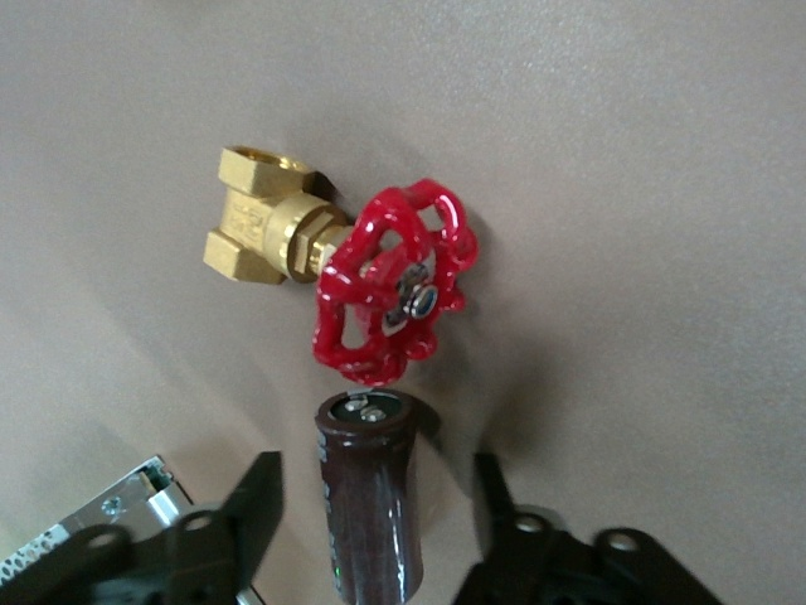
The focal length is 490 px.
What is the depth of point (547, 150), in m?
0.125
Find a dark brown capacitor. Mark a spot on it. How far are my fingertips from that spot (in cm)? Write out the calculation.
Where the fingertips would meet: pixel (376, 492), depth ≈ 16.4 cm
Dark brown capacitor: pixel (368, 425), depth ≈ 13.4 cm
Forward = object depth − fingertip depth = 13.4 − 16.4 = -3.0 cm
Right of the fingertips ≈ 0.0 cm
Down from the fingertips ≈ -3.0 cm
Straight-line distance = √(forward² + right² + down²) = √((-3.0)² + 0.0² + (-3.0)²) = 4.2 cm
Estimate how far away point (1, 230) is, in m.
0.196
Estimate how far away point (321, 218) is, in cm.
12.9
